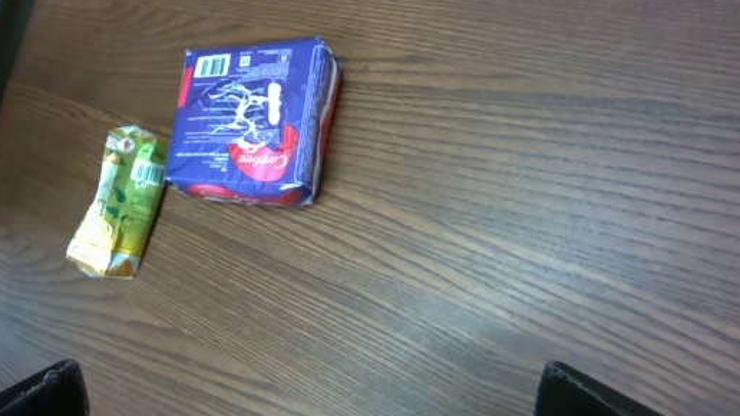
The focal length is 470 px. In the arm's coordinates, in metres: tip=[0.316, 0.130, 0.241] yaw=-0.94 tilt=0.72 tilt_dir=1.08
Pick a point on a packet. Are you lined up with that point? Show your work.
Packet: pixel (106, 246)
Spot straight below the gripper: (437, 335)
Gap right in the picture ~ -0.271 m
Gap up in the picture ~ 0.072 m
Picture right, in the arm's axes = (cos(yaw), sin(yaw)) = (cos(-0.94), sin(-0.94)) = (0.590, -0.808)
Picture up, in the arm's axes = (-sin(yaw), cos(yaw)) = (0.808, 0.590)
Move = gap right * picture right + gap up * picture up = -0.271 * (0.590, -0.808) + 0.072 * (0.808, 0.590) = (-0.102, 0.261) m
Goal = tip + move = (0.316, 0.130) + (-0.102, 0.261) = (0.214, 0.391) m
Distance to move = sqrt((-0.102)**2 + 0.261**2) = 0.280 m
Lined up (within 0.02 m)? 0.280 >= 0.02, so no
